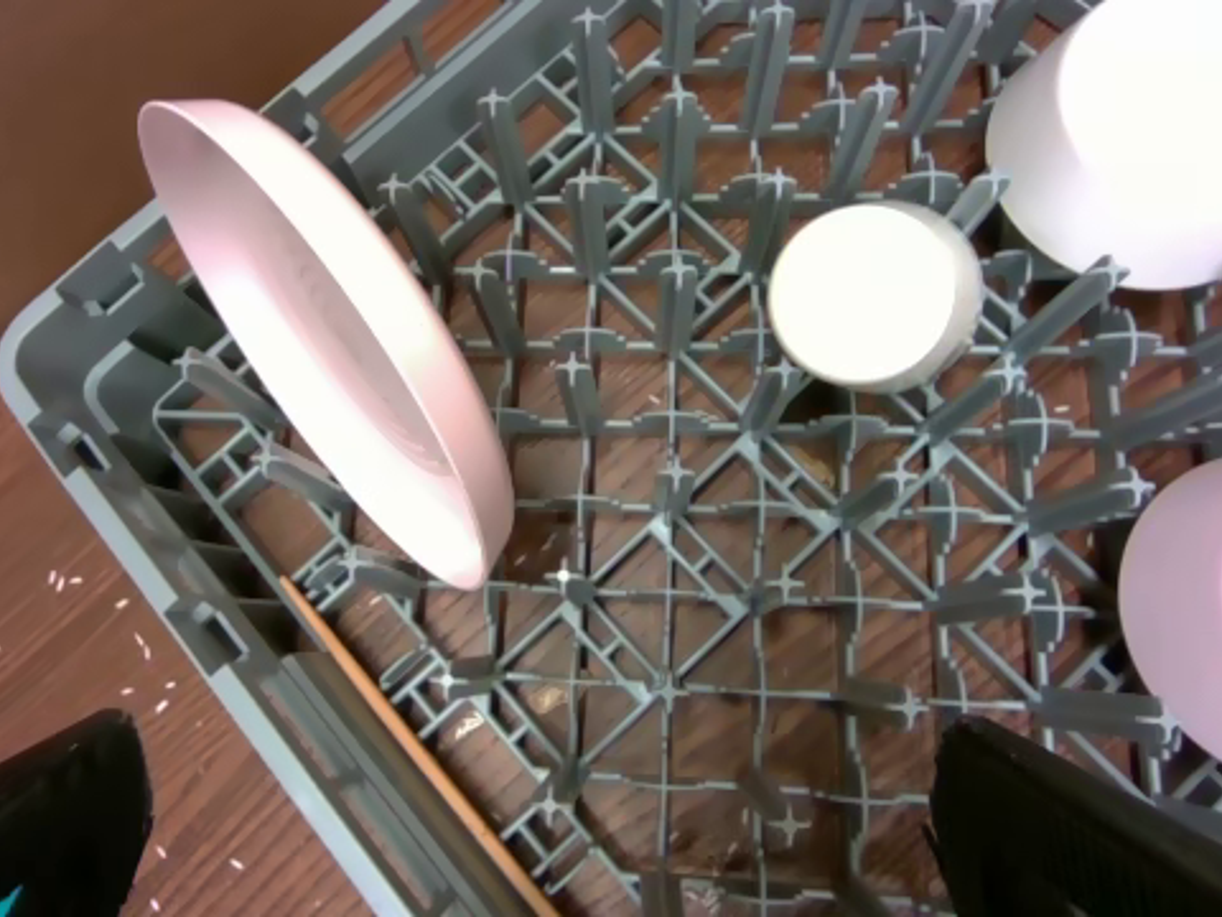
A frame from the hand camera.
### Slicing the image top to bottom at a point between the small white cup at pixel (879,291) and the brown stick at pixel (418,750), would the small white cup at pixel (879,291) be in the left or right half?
right

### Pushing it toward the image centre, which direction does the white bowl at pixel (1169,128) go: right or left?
left

